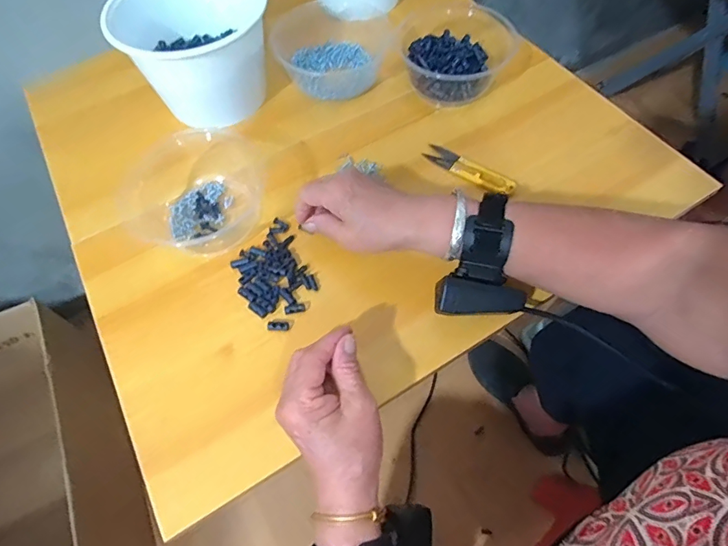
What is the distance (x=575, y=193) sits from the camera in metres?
0.445

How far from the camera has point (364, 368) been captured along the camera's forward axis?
0.370 metres

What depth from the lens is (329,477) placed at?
0.294 metres

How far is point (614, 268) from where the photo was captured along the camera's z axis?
0.318m

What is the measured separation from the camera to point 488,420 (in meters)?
0.787

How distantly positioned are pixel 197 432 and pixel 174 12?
0.451 metres

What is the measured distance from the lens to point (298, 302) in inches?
15.84

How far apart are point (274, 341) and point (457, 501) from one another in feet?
1.708

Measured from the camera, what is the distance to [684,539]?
22.2 cm

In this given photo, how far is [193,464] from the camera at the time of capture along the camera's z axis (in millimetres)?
344

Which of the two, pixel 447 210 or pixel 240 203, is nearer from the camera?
pixel 447 210

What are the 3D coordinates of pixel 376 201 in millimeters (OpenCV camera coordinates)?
(10, -58, 359)

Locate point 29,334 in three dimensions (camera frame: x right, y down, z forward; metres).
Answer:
(-0.560, 0.102, 0.751)

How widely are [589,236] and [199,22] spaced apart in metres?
0.485

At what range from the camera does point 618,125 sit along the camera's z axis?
474 mm

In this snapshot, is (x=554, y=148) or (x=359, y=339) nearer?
(x=359, y=339)

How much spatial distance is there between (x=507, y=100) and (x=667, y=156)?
0.562 feet

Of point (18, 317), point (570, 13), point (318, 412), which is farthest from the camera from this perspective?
point (570, 13)

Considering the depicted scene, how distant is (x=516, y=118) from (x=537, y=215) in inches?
8.04

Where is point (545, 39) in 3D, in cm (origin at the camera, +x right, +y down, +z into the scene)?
(38.9, -50.1, 94.1)

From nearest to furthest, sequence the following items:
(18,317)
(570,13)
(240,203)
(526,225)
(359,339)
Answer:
(526,225), (359,339), (240,203), (18,317), (570,13)

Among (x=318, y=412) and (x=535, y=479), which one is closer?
(x=318, y=412)

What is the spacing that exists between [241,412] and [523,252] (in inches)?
10.07
